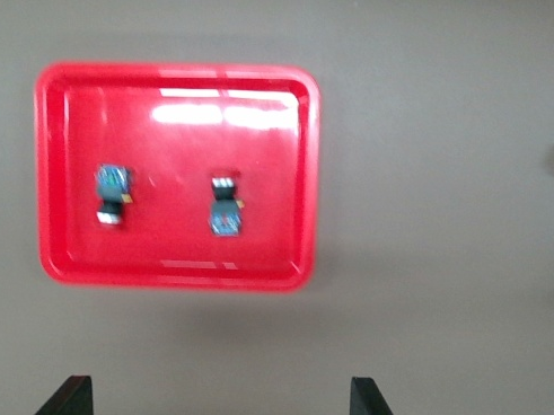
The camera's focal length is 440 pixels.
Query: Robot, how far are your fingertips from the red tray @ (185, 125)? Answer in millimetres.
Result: I'd put it at 417mm.
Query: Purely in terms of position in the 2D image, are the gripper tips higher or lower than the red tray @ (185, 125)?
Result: The gripper tips are lower in the 2D image.
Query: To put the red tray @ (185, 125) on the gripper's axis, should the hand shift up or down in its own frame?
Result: You'd move up.
